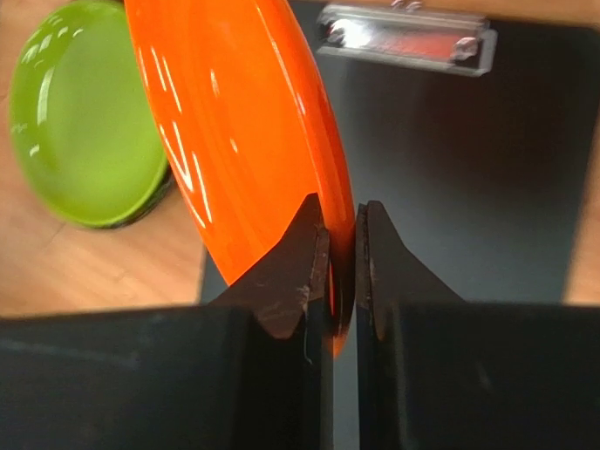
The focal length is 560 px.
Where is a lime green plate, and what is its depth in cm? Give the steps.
Pixel: (86, 142)
Endpoints: (50, 15), (110, 226)
Size in the image = √((110 − 50)² + (226 − 15)²) = 219 px
Actual size ≈ 15.2 cm
Depth = focal length × actual size / size in the image = 560 × 15.2 / 219 = 38.9 cm
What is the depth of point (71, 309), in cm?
42.0
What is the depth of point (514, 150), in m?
0.286
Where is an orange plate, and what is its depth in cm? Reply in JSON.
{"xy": [241, 109], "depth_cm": 18.0}
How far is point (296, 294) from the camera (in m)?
0.083
